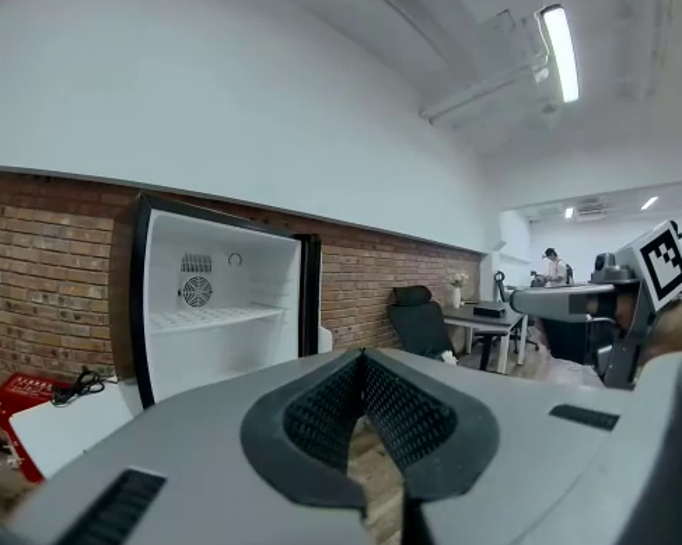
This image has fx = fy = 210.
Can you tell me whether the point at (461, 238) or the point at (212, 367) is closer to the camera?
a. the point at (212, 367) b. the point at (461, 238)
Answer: a
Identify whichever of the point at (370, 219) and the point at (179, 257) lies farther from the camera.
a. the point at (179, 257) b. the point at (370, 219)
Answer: b
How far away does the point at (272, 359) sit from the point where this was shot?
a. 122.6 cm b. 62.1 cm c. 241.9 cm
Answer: b
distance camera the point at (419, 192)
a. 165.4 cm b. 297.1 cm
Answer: a
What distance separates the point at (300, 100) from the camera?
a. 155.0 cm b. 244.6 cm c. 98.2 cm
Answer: c
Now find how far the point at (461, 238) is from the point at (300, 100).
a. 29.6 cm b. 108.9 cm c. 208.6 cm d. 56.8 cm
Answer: c
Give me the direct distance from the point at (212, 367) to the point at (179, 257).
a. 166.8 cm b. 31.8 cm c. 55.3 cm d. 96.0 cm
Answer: b
